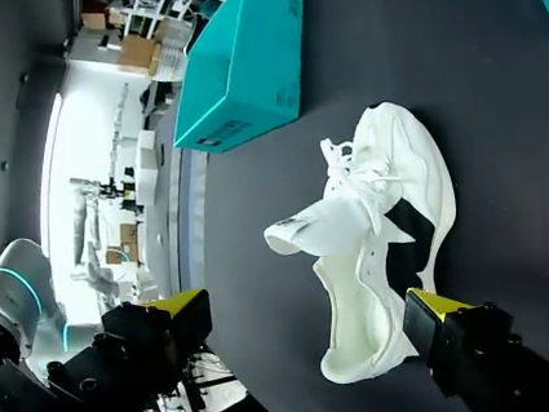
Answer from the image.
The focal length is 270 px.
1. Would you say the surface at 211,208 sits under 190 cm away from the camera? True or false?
true
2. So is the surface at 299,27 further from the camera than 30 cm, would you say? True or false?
true
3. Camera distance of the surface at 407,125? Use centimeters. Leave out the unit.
23.6
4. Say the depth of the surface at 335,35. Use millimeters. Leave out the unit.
381
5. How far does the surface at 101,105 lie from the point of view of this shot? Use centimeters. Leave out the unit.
353.7
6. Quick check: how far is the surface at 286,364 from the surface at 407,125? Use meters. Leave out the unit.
0.476
